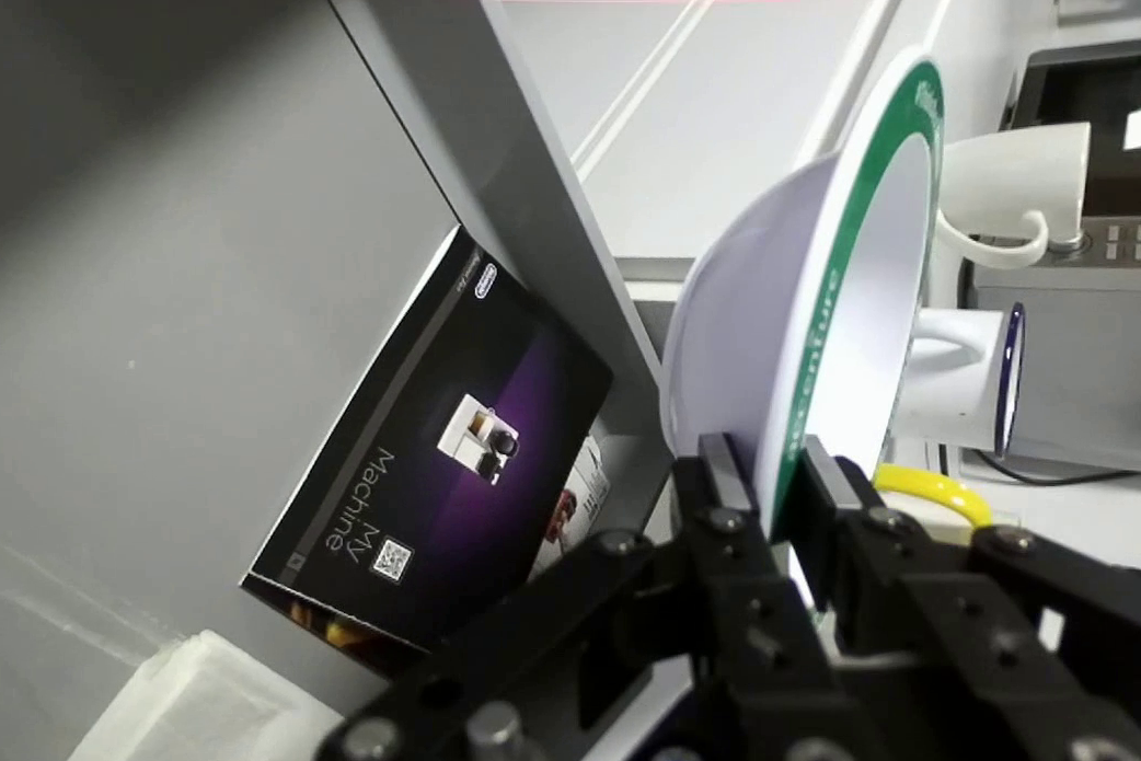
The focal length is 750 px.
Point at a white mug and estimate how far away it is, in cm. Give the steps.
Pixel: (1012, 189)
Edge pixels: (1004, 268), (1017, 129)
Size in pixels = √((1017 − 1004)² + (268 − 129)²) = 140 px
Actual size ≈ 9.2 cm
Depth = focal length × actual size / size in pixels = 750 × 9.2 / 140 = 49.3 cm
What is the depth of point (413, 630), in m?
0.39
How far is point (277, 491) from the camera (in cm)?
34.6
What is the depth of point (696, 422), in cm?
18.1
